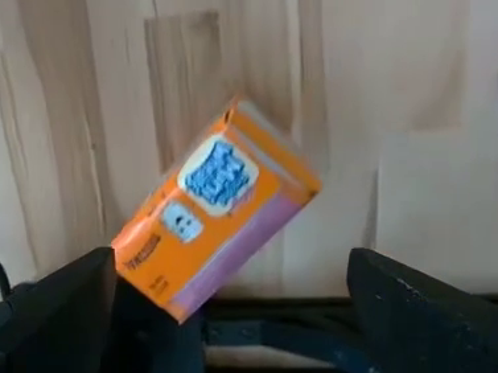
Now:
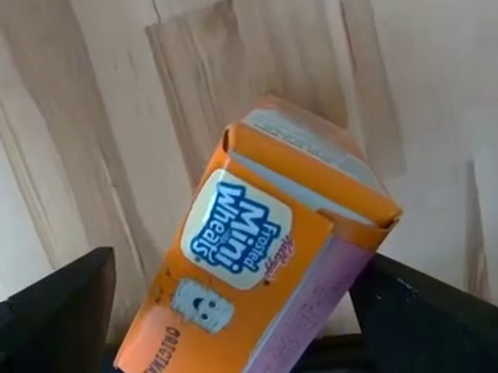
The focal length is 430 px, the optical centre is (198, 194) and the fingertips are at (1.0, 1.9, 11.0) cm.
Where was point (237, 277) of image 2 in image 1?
[211, 207]
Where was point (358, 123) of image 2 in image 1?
[300, 128]
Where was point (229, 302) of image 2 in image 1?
[200, 223]
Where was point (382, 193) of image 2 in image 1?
[314, 174]
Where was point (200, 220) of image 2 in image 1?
[196, 164]
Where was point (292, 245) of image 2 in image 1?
[253, 192]
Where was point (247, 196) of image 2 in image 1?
[233, 154]
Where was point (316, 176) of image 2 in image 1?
[278, 151]
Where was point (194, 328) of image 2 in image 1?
[172, 237]
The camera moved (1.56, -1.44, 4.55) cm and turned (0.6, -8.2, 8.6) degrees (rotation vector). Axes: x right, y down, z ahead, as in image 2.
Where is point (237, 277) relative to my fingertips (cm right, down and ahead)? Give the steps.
In image 1: (211, 207)
Lens distortion: small
Without the rotation = (211, 207) rotated by (-0.6, 8.2, -8.6) degrees = (275, 205)
Shift in y = 205 - 277 = -72 px
Pixels from centre = 205 - 194 = 11 px
Depth = (focal length · move down - pixels from centre · move ahead) / shift = (430 · (-1.44) - 11 · 4.55) / (-72) = (-619.2 - 50.05) / (-72) = -669.25 / (-72) = 9.3 cm
Right of the camera = (x - centre x) · depth / focal length = (237 - 198) · 9.3 / 430 = 0.8 cm
Down from the camera = (y - centre y) · depth / focal length = (277 - 194) · 9.3 / 430 = 1.8 cm
From the fingertips = (right, down, depth) - fingertips = (0.8, 1.8, 9.3) - (1.0, 1.9, 11.0) = (-0.2, -0.1, -1.7) cm
Would the fingertips close on that exact spot? yes
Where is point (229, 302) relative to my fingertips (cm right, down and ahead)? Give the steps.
In image 1: (200, 223)
Lens distortion: small
Without the rotation = (200, 223) rotated by (-0.6, 8.2, -8.6) degrees = (267, 223)
Shift in y = 223 - 302 = -79 px
Pixels from centre = 223 - 194 = 29 px
Depth = (focal length · move down - pixels from centre · move ahead) / shift = (430 · (-1.44) - 29 · 4.55) / (-79) = (-619.2 - 131.95) / (-79) = -751.15 / (-79) = 9.5 cm
Right of the camera = (x - centre x) · depth / focal length = (229 - 198) · 9.5 / 430 = 0.7 cm
Down from the camera = (y - centre y) · depth / focal length = (302 - 194) · 9.5 / 430 = 2.4 cm
From the fingertips = (right, down, depth) - fingertips = (0.7, 2.4, 9.5) - (1.0, 1.9, 11.0) = (-0.3, 0.5, -1.5) cm
Would the fingertips close on that exact spot? yes
